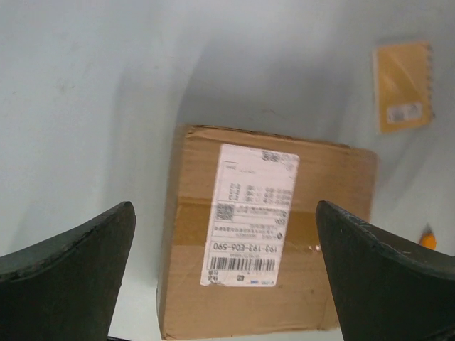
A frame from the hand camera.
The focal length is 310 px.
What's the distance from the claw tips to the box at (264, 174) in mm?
133
